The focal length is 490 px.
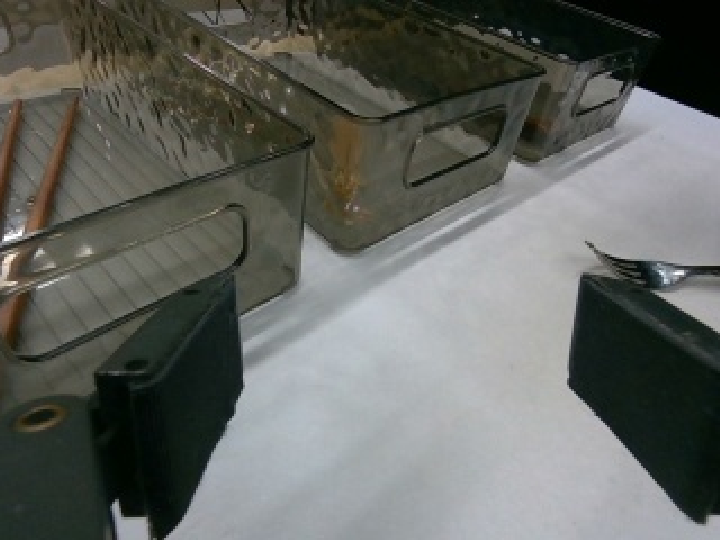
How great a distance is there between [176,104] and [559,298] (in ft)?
0.74

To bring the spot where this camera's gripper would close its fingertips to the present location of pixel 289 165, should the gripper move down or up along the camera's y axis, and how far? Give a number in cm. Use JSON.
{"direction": "up", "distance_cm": 4.6}

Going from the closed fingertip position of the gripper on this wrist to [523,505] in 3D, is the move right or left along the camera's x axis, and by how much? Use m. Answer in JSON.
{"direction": "right", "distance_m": 0.044}

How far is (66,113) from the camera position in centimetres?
31.8

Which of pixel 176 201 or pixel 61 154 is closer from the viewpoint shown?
pixel 176 201

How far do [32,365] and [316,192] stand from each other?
0.470 feet

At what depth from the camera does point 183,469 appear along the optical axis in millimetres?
72

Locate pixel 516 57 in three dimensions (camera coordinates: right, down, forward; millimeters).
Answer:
(97, -131, 298)

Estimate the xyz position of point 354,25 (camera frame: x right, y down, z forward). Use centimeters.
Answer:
(-0.4, -19.7, 39.1)

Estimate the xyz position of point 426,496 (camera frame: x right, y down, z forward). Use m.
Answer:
(0.023, 0.077, 0.165)

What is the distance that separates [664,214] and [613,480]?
22.3 cm

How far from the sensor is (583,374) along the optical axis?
0.10m

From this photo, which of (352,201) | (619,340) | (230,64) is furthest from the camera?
(230,64)

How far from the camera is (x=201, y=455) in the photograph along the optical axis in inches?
3.11

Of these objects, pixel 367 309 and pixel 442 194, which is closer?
pixel 367 309

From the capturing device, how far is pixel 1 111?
0.32m

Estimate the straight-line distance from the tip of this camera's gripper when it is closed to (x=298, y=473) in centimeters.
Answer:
8.9

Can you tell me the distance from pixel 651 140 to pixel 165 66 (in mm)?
397

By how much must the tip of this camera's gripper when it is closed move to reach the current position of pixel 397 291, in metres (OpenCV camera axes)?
(0.006, 0.004, 0.128)

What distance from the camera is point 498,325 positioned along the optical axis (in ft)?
0.76

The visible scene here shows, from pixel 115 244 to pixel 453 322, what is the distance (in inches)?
5.75

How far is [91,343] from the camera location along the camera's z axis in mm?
161

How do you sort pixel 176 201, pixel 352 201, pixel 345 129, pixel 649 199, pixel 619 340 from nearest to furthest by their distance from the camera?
1. pixel 619 340
2. pixel 176 201
3. pixel 345 129
4. pixel 352 201
5. pixel 649 199

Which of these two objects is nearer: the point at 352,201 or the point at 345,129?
the point at 345,129

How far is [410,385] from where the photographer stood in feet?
0.65

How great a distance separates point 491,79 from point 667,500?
250 mm

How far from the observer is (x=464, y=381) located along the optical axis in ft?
0.67
